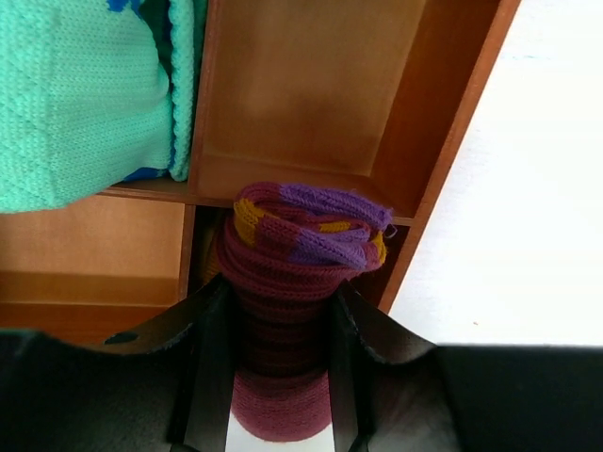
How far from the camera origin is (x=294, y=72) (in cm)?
15.1

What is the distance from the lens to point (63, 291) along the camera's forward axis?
176mm

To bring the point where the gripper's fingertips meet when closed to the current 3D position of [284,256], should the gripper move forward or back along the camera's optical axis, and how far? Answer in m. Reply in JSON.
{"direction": "back", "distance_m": 0.041}

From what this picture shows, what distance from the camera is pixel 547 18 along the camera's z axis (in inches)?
6.51

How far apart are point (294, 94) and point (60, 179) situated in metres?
0.10

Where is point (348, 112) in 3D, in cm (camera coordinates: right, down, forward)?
(2.1, -5.2, 16.5)

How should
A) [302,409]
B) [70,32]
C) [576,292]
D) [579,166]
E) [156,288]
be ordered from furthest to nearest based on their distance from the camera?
[576,292] → [579,166] → [156,288] → [302,409] → [70,32]

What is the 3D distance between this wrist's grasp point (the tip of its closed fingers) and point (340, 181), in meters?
0.05

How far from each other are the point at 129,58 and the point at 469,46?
107mm

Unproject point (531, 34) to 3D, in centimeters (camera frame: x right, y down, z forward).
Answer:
(10.6, -8.9, 16.7)

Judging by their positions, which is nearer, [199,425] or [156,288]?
[199,425]

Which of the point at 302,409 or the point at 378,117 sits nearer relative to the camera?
the point at 302,409

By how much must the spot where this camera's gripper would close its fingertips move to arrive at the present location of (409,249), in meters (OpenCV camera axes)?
(0.051, -0.009, 0.002)

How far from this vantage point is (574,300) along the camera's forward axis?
275mm

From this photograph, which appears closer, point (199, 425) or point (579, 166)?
point (199, 425)

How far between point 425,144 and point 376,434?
4.39 inches

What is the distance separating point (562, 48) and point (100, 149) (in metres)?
0.20

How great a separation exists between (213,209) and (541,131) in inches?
6.94

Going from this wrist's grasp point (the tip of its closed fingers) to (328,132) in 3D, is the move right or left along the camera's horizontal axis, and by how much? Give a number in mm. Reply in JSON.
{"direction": "right", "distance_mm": 19}

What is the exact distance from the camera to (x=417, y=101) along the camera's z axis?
0.15 metres

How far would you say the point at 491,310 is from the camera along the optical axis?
0.26 m

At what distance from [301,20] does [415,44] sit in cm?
5.0

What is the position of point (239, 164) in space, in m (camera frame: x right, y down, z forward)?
(-0.026, -0.027, 0.158)

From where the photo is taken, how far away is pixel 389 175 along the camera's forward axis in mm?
165

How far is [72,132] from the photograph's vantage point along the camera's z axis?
0.09m

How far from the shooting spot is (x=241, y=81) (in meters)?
0.15

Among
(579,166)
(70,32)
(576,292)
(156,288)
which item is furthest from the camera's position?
(576,292)
